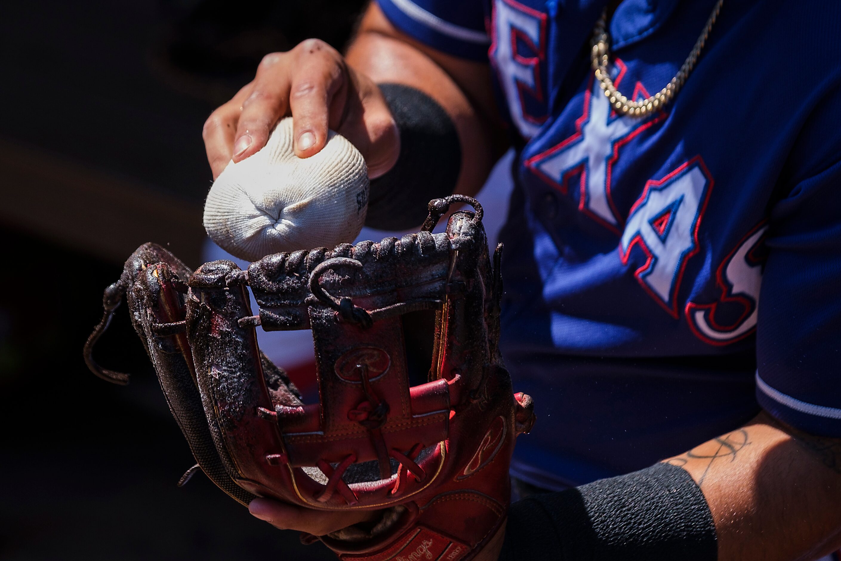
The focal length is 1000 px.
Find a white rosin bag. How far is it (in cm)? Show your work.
Position in the image: (288, 198)
Edges: (204, 222), (366, 176)
Size in pixels = sqrt((366 - 204)**2 + (222 - 176)**2) = 168 px
Actual size ~ 10.2 cm
Distance from the camera = focal length * actual size / size in pixels = 1000 * 10.2 / 168 = 60.7 cm
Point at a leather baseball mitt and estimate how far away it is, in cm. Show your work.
Position in the image: (357, 381)
Edges: (105, 290), (512, 448)
Size in pixels = sqrt((512 - 105)**2 + (448 - 290)**2) = 437 px
Actual size ~ 25.0 cm
Distance from the camera = focal length * actual size / size in pixels = 1000 * 25.0 / 437 = 57.2 cm
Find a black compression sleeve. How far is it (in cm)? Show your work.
Position in the image: (616, 521)
Edges: (506, 530), (710, 514)
Size in pixels = sqrt((710 - 506)**2 + (530 - 514)**2) = 205 px
Actual size ~ 13.3 cm
Distance from the camera = focal length * actual size / size in pixels = 1000 * 13.3 / 205 = 64.9 cm
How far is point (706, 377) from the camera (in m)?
0.726
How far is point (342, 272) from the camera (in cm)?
54.3
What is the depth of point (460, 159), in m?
0.858
